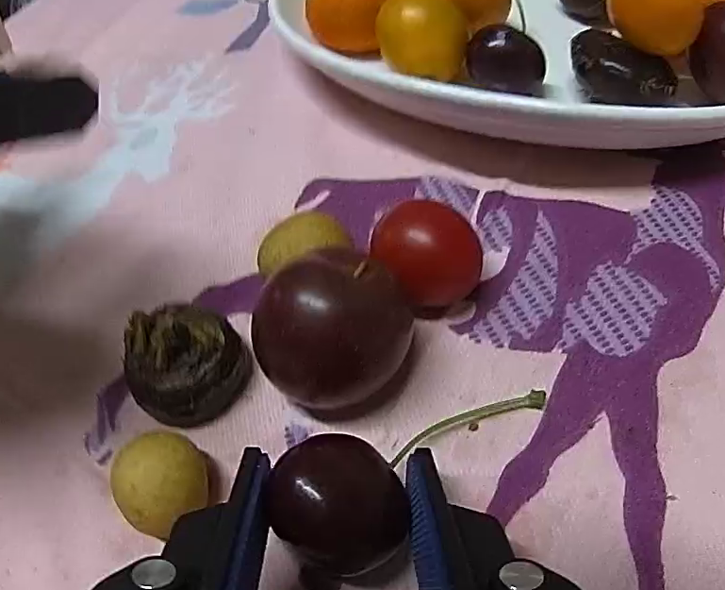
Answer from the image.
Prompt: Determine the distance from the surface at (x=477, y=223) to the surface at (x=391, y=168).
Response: 4 cm.

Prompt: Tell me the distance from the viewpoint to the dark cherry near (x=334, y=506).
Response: 10 cm.

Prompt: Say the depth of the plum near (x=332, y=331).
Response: 13 cm.

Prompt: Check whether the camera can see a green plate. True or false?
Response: False.

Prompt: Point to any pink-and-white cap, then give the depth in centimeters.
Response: No pink-and-white cap in view.

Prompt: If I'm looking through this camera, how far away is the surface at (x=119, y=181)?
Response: 23 cm.

